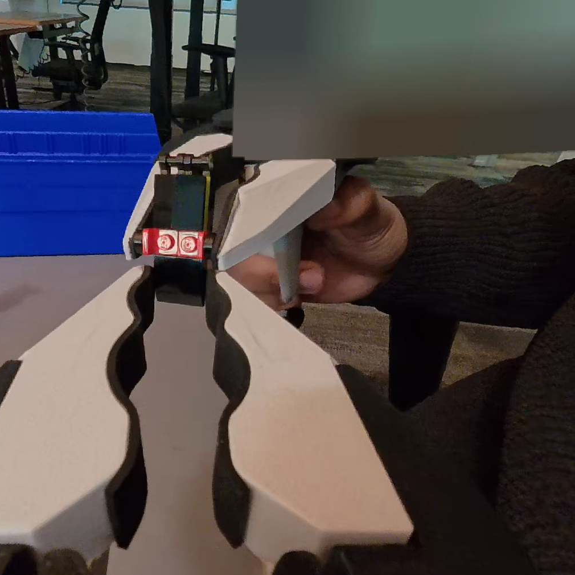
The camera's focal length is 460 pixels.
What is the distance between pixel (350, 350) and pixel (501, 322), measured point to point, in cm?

122.2 centimeters

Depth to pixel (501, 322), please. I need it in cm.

36.3 centimeters

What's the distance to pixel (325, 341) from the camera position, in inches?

62.8 inches

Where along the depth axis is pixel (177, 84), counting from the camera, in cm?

471.6 centimeters

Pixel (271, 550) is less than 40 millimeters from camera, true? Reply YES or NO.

NO

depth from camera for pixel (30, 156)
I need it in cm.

54.7 centimeters

